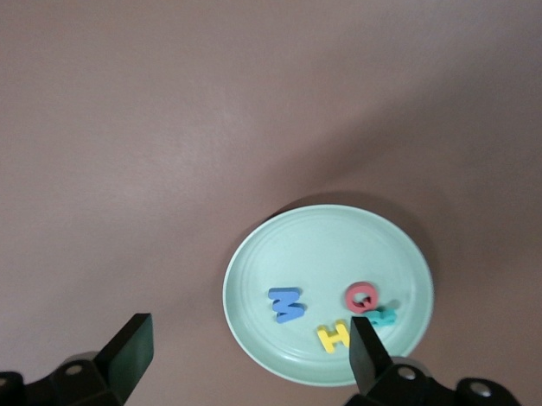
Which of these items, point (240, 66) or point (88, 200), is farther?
point (88, 200)

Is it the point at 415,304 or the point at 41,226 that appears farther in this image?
the point at 41,226

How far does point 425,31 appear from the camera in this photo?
27.5 centimetres

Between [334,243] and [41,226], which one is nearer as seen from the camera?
[334,243]

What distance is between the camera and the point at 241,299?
0.347 m

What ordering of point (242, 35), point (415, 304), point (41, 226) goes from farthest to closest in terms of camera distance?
point (41, 226) > point (415, 304) > point (242, 35)

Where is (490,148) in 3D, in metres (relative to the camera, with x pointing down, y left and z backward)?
(-0.049, -0.196, -0.296)

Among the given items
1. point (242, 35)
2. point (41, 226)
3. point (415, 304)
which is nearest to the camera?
point (242, 35)

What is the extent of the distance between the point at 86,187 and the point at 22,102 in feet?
0.313

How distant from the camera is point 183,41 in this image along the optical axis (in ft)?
0.953

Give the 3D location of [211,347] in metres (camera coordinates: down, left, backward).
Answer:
(0.164, 0.067, -0.376)

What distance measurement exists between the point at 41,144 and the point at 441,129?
0.376 m

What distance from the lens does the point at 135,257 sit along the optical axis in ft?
1.155

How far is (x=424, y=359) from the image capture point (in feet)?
1.180

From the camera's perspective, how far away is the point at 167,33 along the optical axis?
0.290 meters

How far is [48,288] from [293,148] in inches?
12.21

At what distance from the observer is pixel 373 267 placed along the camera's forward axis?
1.081ft

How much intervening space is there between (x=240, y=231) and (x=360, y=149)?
5.46 inches

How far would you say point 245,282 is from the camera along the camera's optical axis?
343 mm

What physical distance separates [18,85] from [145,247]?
191 mm

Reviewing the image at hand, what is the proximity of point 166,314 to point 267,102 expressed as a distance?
25.0cm

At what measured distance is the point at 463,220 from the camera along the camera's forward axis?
31.5 centimetres

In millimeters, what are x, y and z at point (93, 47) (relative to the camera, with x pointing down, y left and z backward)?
(-138, 157, -297)
